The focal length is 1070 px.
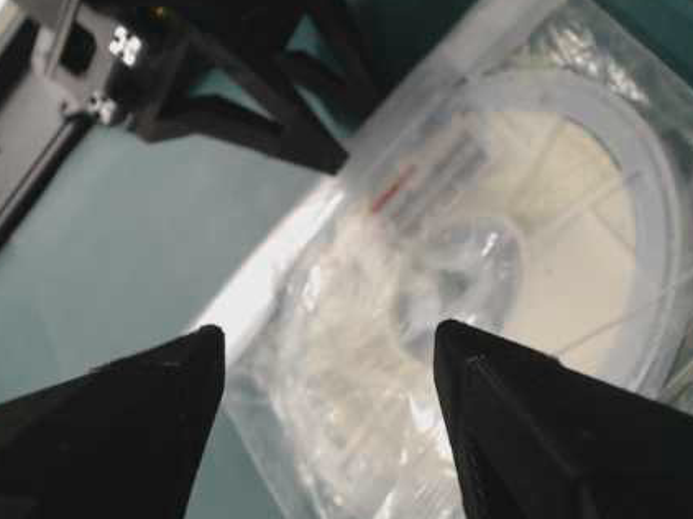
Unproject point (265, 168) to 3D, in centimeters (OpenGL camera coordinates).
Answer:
(-3.8, 4.3, -50.2)

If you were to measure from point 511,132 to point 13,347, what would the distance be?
33.6cm

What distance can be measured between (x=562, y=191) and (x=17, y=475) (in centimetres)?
30.5

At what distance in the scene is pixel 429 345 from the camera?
1.275 feet

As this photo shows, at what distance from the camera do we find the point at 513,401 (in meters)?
0.108

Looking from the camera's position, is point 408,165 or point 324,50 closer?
point 408,165

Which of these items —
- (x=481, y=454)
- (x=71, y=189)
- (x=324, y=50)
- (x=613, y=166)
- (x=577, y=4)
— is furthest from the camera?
(x=71, y=189)

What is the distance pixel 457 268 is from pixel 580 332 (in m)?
0.062

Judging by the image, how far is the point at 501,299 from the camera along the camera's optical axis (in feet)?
1.227

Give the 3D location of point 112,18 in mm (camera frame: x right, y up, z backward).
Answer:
(-82, 84, -377)

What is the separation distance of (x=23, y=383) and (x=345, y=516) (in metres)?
0.263

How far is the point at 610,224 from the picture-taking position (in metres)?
0.356

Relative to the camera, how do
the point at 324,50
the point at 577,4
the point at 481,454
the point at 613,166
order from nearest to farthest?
the point at 481,454, the point at 613,166, the point at 577,4, the point at 324,50

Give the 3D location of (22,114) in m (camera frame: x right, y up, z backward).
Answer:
(-0.216, 0.097, -0.710)

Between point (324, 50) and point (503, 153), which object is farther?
point (324, 50)

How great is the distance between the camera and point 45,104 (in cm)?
69.2

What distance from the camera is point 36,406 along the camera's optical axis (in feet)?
0.365

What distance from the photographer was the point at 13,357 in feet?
1.963

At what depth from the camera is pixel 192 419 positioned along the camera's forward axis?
0.461ft

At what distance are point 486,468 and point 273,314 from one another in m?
0.334

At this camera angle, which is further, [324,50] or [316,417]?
[324,50]

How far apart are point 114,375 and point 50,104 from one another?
1.963 feet

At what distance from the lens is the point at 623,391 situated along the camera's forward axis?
0.110 m
